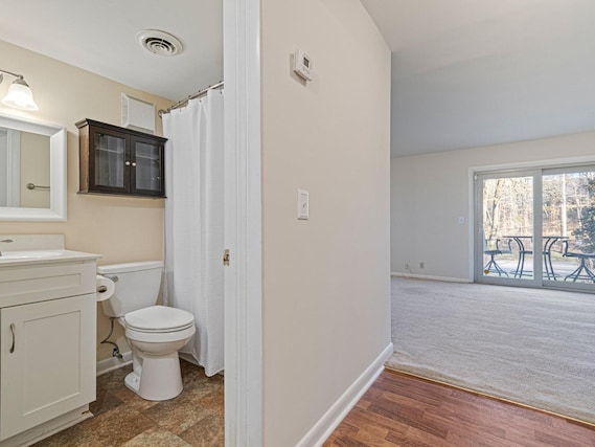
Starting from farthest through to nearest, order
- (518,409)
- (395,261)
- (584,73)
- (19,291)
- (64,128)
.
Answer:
(395,261) > (584,73) > (64,128) > (518,409) > (19,291)

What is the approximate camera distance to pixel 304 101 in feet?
4.19

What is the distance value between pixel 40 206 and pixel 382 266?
91.5 inches

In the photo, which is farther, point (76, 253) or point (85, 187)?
point (85, 187)

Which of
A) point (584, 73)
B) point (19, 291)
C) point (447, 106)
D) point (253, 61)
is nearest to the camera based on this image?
point (253, 61)

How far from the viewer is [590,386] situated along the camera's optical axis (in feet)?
6.04

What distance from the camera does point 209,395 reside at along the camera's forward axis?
184 cm

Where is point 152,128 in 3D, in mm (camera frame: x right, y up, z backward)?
(-1216, 795, -2478)

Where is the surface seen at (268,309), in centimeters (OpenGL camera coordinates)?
(-11, -31, -108)

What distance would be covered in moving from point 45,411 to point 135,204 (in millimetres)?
1452

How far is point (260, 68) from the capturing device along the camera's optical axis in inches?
41.0

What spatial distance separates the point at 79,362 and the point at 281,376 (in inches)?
45.8

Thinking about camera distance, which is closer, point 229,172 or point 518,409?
point 229,172

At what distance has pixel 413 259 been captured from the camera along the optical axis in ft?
18.4

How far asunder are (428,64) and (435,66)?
75 mm

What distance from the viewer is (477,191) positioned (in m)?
5.12

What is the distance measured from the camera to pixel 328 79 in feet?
4.75

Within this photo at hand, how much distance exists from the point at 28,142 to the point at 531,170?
6.00 meters

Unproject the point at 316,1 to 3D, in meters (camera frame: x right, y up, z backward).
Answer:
(0.08, 0.99, -1.33)

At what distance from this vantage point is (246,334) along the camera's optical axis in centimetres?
106

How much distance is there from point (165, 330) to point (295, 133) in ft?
4.39

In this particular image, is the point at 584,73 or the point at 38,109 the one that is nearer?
the point at 38,109

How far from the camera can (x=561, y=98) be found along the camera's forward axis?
3.05 m
